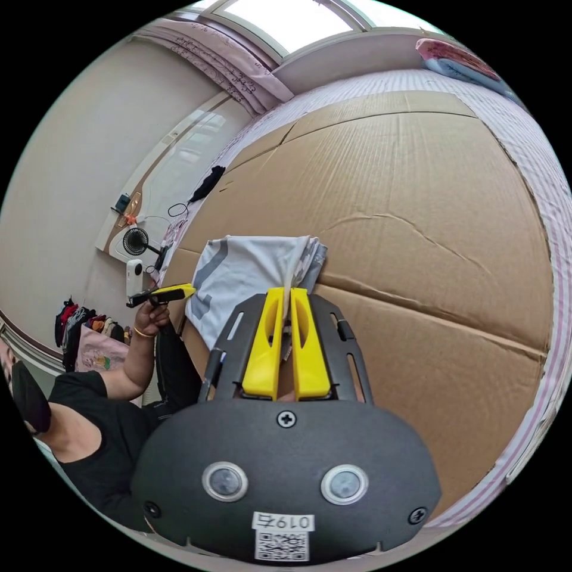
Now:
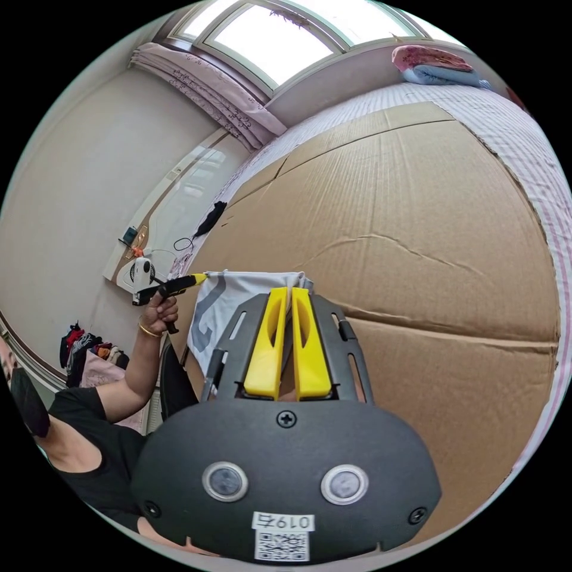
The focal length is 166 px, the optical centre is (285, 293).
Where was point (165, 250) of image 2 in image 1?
[159, 216]
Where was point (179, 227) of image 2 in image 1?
[173, 192]
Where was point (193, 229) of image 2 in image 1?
[189, 194]
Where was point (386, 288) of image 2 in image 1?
[400, 270]
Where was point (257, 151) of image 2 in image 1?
[260, 116]
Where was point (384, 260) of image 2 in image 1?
[399, 242]
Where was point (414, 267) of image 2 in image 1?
[428, 253]
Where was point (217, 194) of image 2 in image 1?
[215, 158]
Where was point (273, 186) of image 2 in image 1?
[279, 153]
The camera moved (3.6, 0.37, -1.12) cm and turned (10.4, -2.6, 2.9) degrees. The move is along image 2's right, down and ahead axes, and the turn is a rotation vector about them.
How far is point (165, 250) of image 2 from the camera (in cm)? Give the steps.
In image 1: (159, 216)
Lens distortion: too large to triangulate
Depth by eye ≈ 221.8 cm
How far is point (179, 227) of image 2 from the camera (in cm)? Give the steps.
In image 1: (173, 192)
Lens distortion: too large to triangulate
Depth by eye ≈ 231.5 cm
